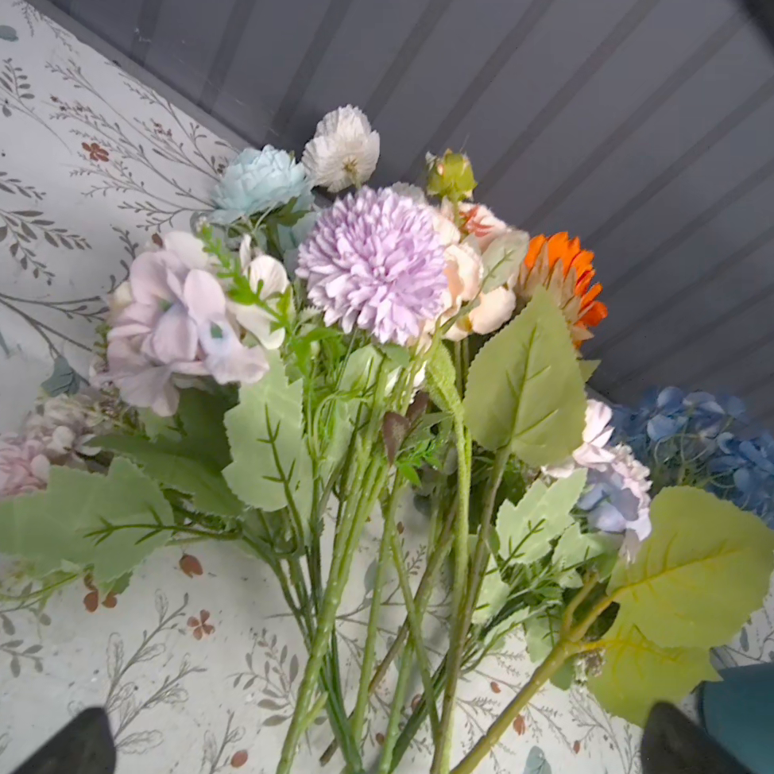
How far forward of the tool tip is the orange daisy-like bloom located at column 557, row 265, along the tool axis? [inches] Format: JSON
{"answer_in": 10.8}
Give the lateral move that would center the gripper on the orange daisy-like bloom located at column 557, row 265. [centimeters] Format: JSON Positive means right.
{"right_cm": 11.6}
